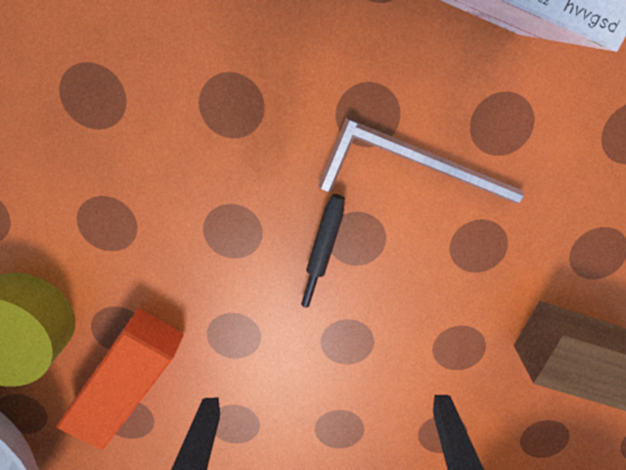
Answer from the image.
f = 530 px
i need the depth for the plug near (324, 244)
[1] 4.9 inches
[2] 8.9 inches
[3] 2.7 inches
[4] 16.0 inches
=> [2]
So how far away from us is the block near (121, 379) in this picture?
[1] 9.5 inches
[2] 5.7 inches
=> [1]
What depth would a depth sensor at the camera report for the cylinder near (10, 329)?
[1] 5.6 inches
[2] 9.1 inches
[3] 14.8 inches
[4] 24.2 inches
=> [2]
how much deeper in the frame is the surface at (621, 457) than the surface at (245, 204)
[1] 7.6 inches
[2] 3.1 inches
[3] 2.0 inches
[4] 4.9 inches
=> [3]
